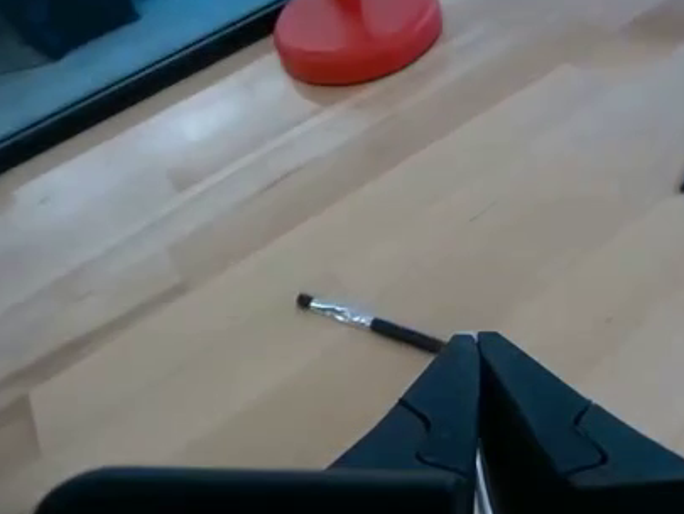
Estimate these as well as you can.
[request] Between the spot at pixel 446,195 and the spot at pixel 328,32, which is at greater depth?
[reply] That would be the spot at pixel 328,32.
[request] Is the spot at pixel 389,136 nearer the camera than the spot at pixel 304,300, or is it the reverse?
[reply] the spot at pixel 304,300
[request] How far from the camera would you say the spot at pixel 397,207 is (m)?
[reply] Estimated at 0.360 m.
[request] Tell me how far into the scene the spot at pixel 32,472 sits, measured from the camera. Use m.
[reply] It's roughly 0.314 m from the lens.
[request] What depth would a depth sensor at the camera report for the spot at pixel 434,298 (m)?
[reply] Its depth is about 0.309 m.
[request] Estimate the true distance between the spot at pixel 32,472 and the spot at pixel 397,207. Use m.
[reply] I'd say 0.256 m.
